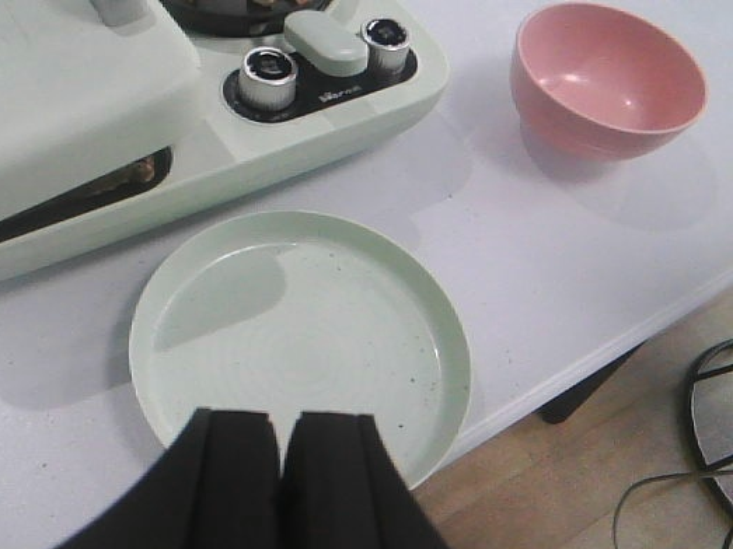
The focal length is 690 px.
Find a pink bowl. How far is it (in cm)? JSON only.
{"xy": [607, 84], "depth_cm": 52.9}
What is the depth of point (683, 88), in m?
0.493
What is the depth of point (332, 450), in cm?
10.1
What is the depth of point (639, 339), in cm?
43.4
